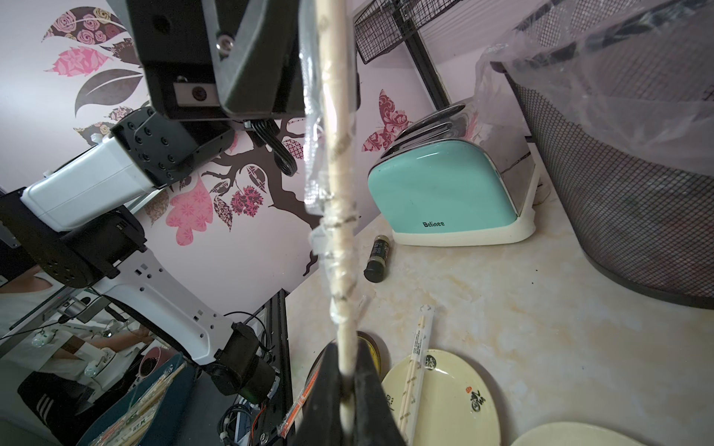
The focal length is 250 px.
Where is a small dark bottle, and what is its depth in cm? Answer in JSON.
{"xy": [375, 270], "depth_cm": 52.9}
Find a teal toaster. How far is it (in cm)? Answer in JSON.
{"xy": [452, 181], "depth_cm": 39.1}
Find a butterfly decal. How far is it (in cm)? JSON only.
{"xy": [395, 119], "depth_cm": 77.7}
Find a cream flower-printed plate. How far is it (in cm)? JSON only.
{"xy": [457, 419], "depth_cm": 28.3}
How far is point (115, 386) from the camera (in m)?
1.031
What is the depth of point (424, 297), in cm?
44.0
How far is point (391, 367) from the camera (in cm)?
38.3
